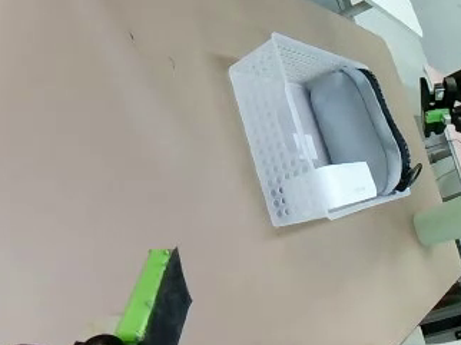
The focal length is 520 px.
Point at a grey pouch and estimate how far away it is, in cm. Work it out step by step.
Position in the image: (360, 132)
Edges: (329, 73), (391, 192)
Size in the image = sqrt((391 - 329)^2 + (192 - 73)^2) = 134 px
Actual size ≈ 18.8 cm
Distance = focal length * actual size / size in the image = 520 * 18.8 / 134 = 73.0 cm
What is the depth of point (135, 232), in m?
0.397
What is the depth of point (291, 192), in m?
0.545
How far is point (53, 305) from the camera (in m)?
0.307
